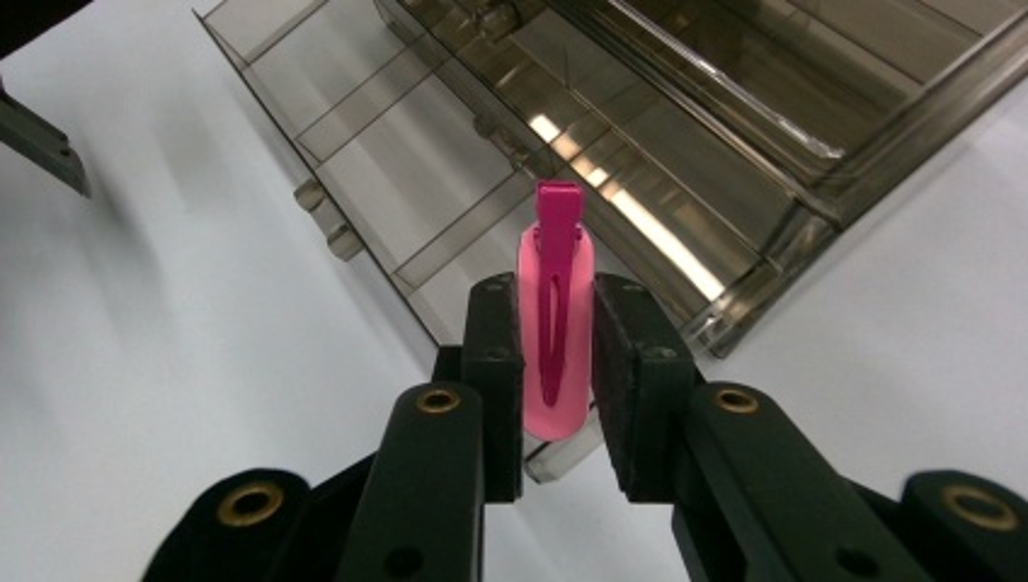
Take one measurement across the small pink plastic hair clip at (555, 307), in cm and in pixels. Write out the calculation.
Actual size: about 5.1 cm
Edge pixels: (555, 183), (555, 440)
Size in the image = 440 - 183 = 257 px
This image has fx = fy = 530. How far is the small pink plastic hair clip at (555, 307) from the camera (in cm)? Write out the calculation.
Depth = focal length * actual size / size in the image = 530 * 5.1 / 257 = 10.5 cm
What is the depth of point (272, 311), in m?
0.23
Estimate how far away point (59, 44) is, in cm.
31.2
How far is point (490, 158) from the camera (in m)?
0.23
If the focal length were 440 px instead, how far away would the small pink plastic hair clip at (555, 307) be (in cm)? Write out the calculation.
Depth = focal length * actual size / size in the image = 440 * 5.1 / 257 = 8.7 cm
